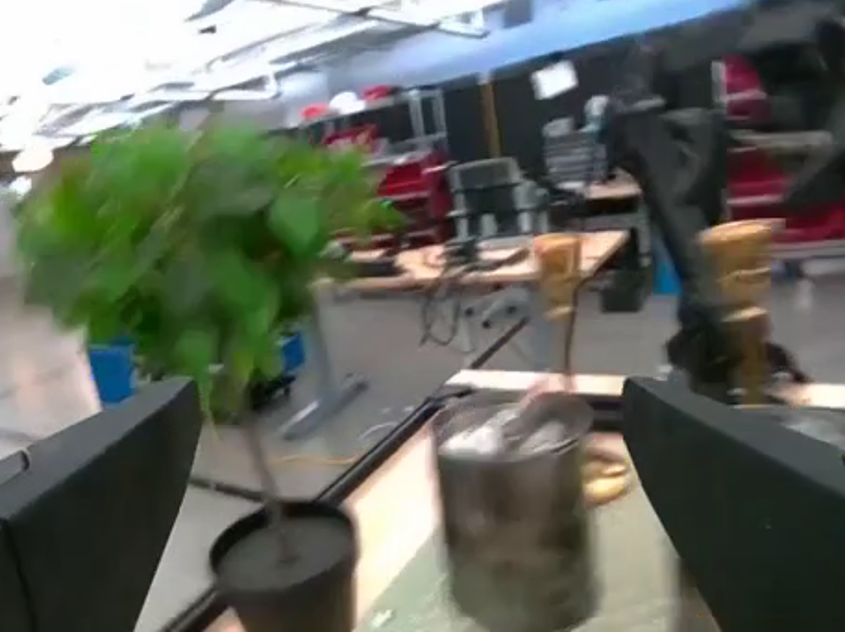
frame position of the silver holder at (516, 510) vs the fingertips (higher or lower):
lower
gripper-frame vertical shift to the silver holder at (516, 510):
down 0.120 meters
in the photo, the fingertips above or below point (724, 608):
above
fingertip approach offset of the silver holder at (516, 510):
0.120 meters
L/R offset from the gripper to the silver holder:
right 0.058 meters
